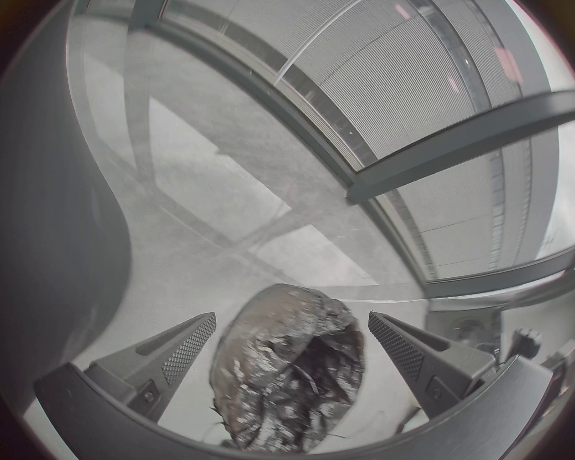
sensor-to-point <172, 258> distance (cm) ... 30.5
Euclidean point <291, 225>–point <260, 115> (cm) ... 45.9
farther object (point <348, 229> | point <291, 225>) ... point <348, 229>
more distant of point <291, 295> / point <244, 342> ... point <291, 295>
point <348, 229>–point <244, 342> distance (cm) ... 65.0
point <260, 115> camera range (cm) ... 56.3
